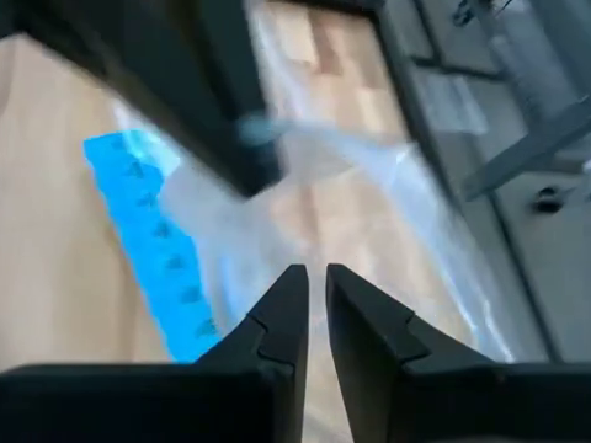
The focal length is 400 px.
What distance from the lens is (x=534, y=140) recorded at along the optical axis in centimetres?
117.4

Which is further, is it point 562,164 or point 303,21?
point 562,164

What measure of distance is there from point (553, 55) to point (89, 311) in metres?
1.356

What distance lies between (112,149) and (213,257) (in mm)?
116

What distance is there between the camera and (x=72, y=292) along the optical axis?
0.280m

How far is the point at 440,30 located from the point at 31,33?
246.5cm

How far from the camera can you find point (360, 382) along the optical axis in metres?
0.080

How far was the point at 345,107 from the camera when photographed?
0.463 meters

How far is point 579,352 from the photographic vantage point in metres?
1.553

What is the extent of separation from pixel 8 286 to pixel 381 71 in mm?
461

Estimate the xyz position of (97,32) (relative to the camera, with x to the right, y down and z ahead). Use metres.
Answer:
(-0.035, -0.033, 0.068)

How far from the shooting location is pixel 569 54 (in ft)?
3.504

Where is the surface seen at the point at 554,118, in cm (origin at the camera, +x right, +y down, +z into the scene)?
(70.6, -28.1, 111.9)

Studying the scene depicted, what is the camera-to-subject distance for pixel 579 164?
1.265m

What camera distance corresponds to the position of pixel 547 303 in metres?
1.602

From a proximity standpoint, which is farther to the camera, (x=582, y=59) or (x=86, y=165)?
(x=582, y=59)

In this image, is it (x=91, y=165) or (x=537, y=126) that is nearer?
(x=91, y=165)

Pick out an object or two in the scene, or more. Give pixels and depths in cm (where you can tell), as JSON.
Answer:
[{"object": "bright blue strip", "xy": [150, 240], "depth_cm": 28.4}, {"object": "film", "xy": [377, 185]}]
